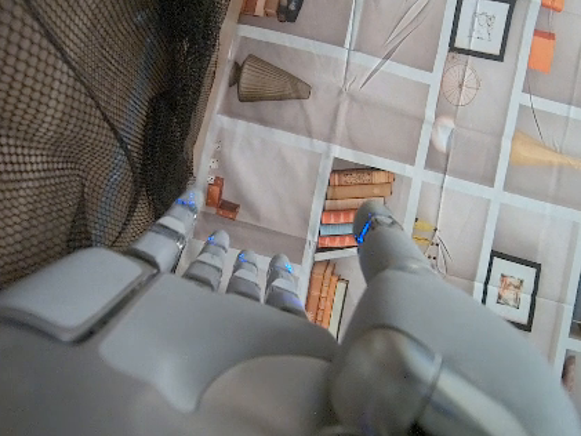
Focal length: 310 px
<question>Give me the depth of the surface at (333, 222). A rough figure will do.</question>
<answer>52 cm, roughly.</answer>
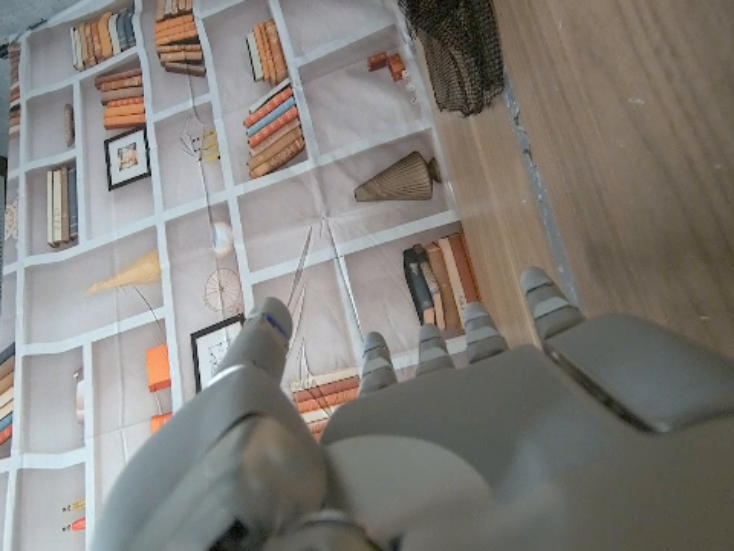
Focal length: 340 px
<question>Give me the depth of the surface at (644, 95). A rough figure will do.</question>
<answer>14 cm, roughly.</answer>
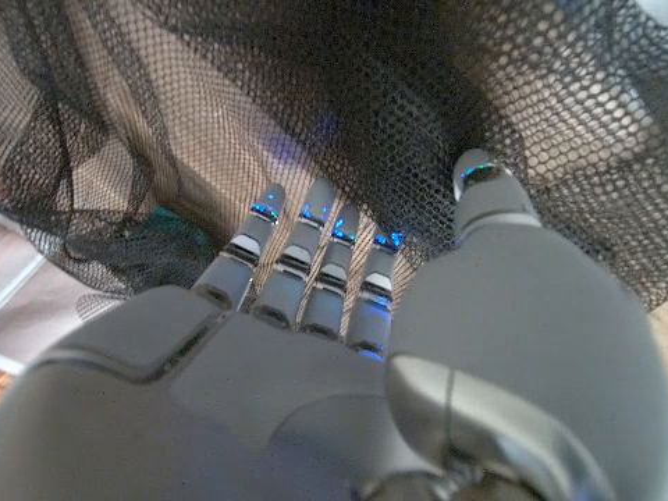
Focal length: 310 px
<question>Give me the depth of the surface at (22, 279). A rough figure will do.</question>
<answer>57 cm, roughly.</answer>
